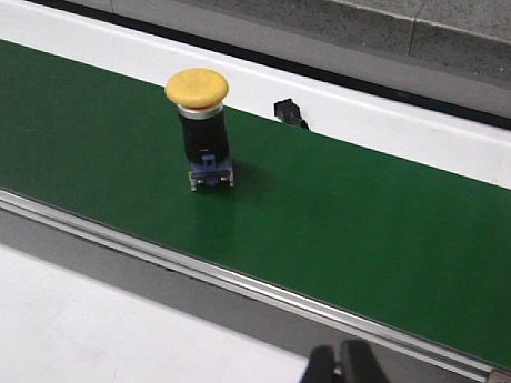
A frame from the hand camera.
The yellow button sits 0.302 m from the camera.
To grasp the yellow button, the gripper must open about 0.033 m.
